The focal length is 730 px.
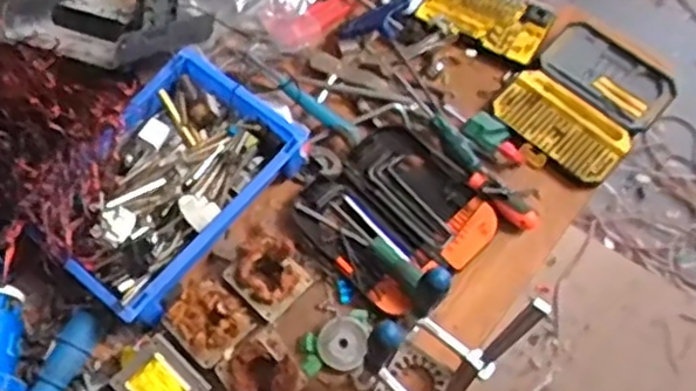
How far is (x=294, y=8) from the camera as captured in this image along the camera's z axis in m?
1.13

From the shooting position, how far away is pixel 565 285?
70.47 inches

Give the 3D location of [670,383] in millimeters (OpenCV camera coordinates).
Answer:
(725, 420, 1685)

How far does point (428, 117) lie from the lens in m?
1.06

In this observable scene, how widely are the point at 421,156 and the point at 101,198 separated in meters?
0.43

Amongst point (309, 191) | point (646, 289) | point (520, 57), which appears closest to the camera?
point (309, 191)

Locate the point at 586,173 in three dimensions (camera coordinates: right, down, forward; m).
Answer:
(0.338, -0.031, 1.044)

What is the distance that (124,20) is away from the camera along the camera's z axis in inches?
39.04

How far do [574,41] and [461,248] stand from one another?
418mm

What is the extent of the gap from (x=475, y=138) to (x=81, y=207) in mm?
531

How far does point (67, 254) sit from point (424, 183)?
0.46 meters

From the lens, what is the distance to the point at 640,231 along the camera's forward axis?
1890 mm

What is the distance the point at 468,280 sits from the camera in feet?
3.13

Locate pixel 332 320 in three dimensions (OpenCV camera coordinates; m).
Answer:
(-0.019, 0.152, 0.911)

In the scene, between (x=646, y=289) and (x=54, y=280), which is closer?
(x=54, y=280)

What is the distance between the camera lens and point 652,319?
1751 mm

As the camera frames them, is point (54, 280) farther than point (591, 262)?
No

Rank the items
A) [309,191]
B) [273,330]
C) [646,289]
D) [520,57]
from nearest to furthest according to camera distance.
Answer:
1. [273,330]
2. [309,191]
3. [520,57]
4. [646,289]

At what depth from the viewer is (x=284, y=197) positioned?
1.01 metres

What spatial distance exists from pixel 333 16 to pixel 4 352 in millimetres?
649

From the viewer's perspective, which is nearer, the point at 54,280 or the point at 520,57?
the point at 54,280

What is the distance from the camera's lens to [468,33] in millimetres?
1148

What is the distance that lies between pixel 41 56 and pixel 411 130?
504 mm
